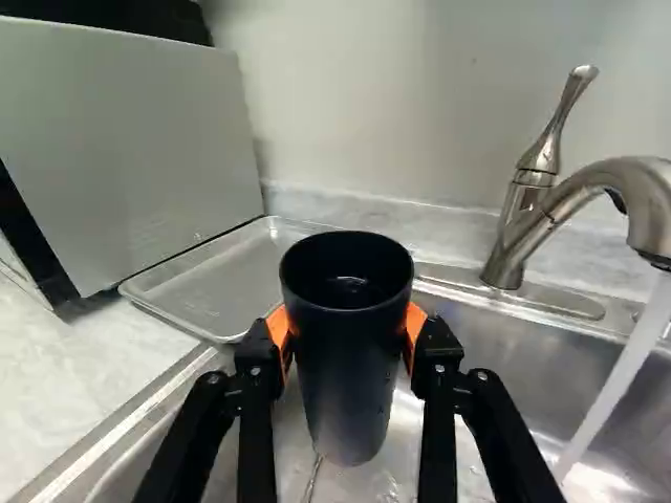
Prompt: Can you tell how far the microwave at (137, 147) is from the camera, in cm?
Response: 32.9

Prompt: Is the shallow metal tray at (215, 288) or the faucet at (516, 232) the nearer one?
Response: faucet

Prompt: Guess how far the spot at (419, 78) is from the lens. Use cm.
Response: 39.2

Prompt: How far from the camera would you say the sink at (493, 351) is, in cm?
Response: 36.8

Prompt: Please compute the straight-line distance between the shallow metal tray at (215, 288) and the faucet at (516, 232). Use cm.
Response: 42.6

Prompt: Distance of the spot at (363, 89) from camera < 70 cm? Reply YES or NO.
Response: YES

Prompt: If I'm looking through this camera, how far away is the spot at (473, 96), in cm?
Response: 37.5

Prompt: How far into the scene is the spot at (599, 272), counting from the camera, in cm?
Response: 37.9

